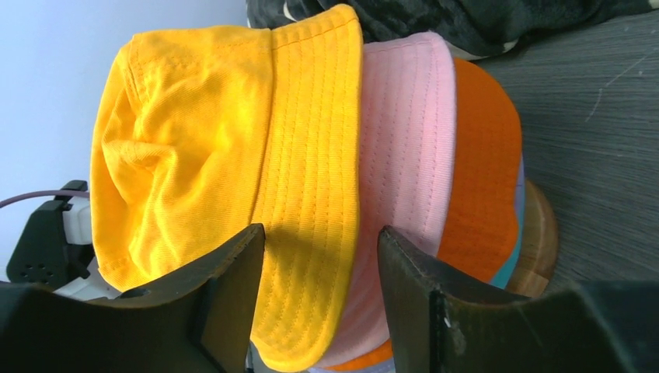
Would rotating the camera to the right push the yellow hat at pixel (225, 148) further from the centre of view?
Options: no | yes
yes
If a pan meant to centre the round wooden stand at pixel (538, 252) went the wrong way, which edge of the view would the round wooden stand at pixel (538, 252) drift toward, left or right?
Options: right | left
right
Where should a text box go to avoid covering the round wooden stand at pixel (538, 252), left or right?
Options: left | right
left
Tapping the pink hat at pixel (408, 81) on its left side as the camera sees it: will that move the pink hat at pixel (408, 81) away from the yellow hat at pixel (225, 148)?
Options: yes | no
yes
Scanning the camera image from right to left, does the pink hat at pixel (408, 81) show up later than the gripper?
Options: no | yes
no
